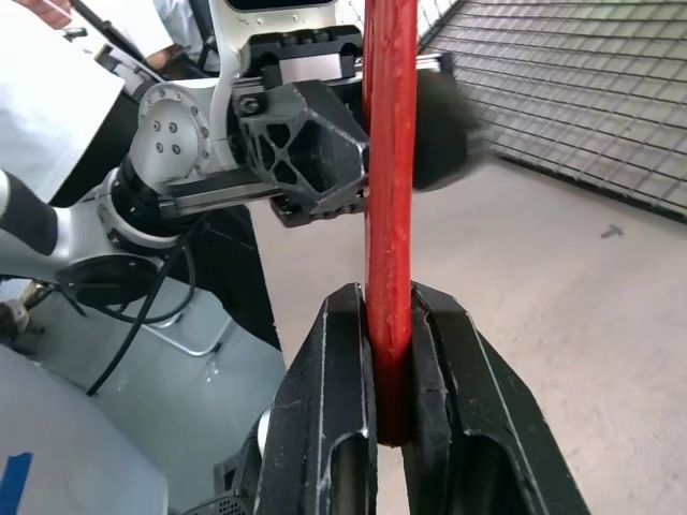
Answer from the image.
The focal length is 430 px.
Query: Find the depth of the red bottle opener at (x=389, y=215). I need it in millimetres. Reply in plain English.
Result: Along the camera's viewing axis, the red bottle opener at (x=389, y=215) is 67 mm out.
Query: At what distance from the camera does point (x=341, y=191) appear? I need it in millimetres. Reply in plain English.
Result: The estimated depth of point (x=341, y=191) from the camera is 94 mm.
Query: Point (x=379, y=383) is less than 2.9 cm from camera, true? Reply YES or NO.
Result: NO
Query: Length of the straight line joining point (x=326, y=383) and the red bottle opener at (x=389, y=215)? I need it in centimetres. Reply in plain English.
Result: A string stretched from point (x=326, y=383) to the red bottle opener at (x=389, y=215) would measure 2.7 cm.
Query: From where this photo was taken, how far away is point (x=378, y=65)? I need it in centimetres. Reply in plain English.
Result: Point (x=378, y=65) sits 6.5 cm from the camera.
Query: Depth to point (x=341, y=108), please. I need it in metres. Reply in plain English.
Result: From the lens, point (x=341, y=108) is about 0.089 m away.
